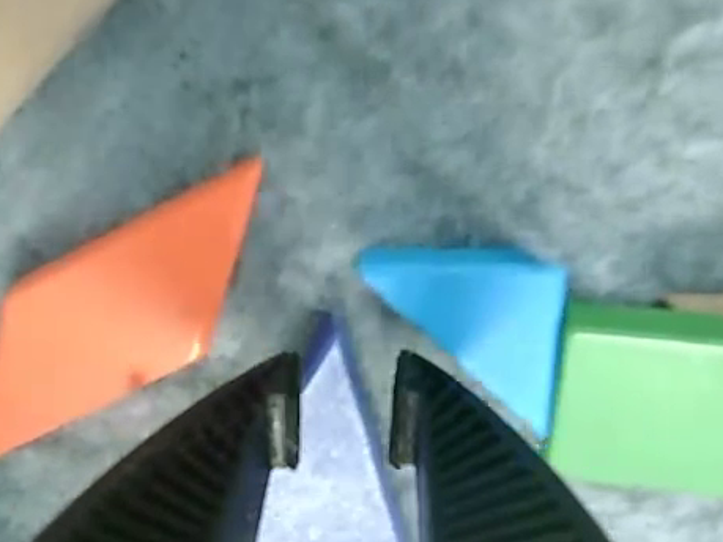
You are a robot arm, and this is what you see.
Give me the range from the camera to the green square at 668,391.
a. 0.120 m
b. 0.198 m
a
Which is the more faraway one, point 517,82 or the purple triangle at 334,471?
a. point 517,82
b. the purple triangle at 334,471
b
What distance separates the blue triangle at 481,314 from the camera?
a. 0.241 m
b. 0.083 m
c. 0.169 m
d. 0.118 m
d
